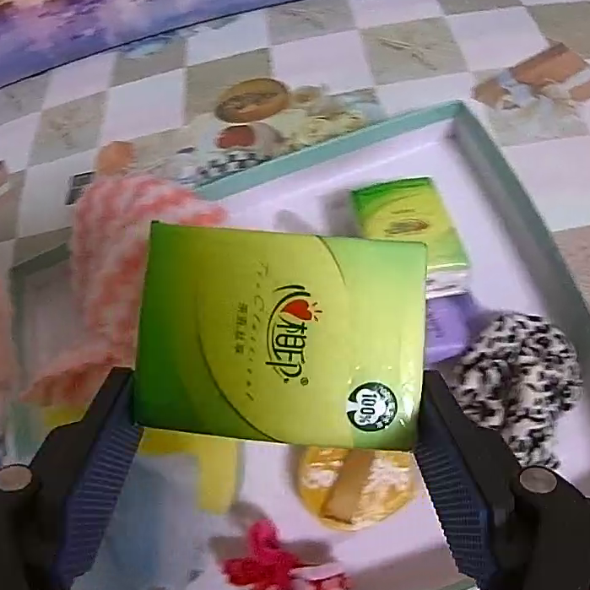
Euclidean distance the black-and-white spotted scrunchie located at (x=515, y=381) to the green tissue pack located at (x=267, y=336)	0.143 m
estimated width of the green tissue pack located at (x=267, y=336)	0.062 m
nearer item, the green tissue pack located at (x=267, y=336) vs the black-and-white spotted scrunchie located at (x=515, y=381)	The green tissue pack
